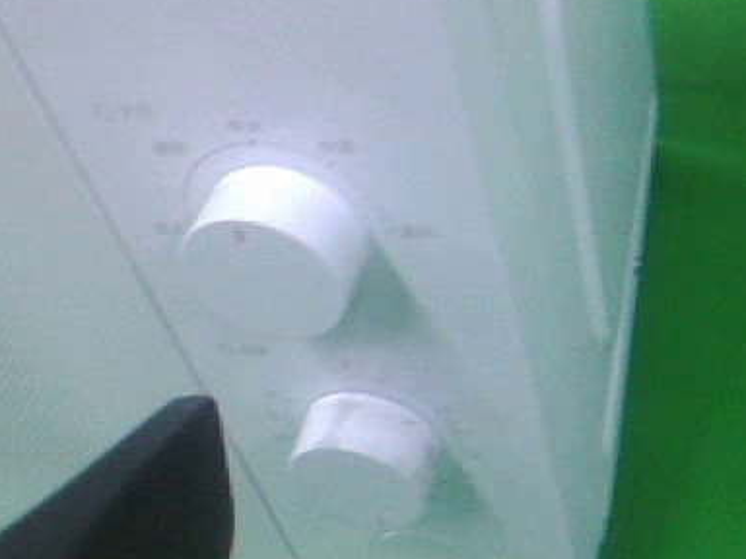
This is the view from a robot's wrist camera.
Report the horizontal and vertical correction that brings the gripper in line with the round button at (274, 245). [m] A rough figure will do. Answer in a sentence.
In the plane normal to the approach direction, the tool must move to align with the round button at (274, 245) by 0.05 metres left and 0.00 metres up.
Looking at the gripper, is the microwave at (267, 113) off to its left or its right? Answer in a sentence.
The side of the gripper that the microwave is on is the left.
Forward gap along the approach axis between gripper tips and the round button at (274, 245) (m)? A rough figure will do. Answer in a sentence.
Looking down the gripper's axis, the fingertips are behind the round button at (274, 245) by 0.08 metres.
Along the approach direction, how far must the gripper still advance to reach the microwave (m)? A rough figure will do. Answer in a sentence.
The along-axis distance from the fingertips to the microwave works out to 0.09 metres.
